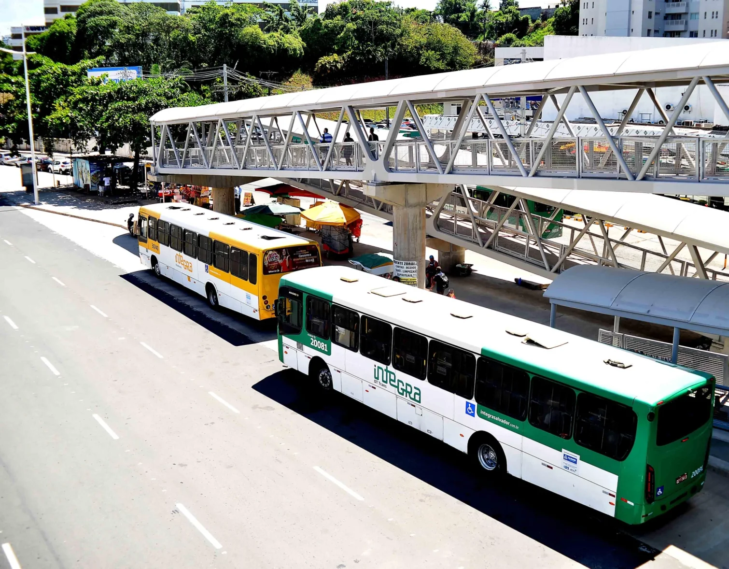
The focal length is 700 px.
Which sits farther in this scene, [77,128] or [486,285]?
[77,128]

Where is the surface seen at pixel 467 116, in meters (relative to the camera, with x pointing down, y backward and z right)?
(-3.91, -16.25, 2.40)

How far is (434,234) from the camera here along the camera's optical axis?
23344 millimetres

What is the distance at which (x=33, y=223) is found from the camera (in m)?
35.5

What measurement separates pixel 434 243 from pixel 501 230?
2683 mm

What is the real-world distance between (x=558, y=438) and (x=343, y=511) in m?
3.34

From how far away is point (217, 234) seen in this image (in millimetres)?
20109

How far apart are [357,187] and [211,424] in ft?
54.8

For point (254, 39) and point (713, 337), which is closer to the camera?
point (713, 337)

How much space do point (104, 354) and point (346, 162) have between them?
847 centimetres

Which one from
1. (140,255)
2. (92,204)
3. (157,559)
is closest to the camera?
(157,559)

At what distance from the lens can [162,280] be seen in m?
24.7

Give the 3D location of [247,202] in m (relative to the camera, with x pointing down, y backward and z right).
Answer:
(-4.65, -39.50, -6.61)

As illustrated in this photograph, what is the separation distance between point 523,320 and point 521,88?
5.13 m

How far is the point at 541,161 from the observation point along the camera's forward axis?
15.8 metres

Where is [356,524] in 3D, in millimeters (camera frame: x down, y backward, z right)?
(3458, -10086, -115)

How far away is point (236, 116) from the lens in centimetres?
2412

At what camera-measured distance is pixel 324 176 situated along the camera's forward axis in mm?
20453

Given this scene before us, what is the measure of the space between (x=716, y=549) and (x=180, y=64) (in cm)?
7672

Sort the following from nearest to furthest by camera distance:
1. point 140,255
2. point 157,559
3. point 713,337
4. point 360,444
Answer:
point 157,559 → point 360,444 → point 713,337 → point 140,255

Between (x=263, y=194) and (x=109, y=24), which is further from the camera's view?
(x=109, y=24)

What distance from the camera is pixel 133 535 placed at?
9.81 meters

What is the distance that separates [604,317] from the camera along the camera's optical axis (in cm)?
2052
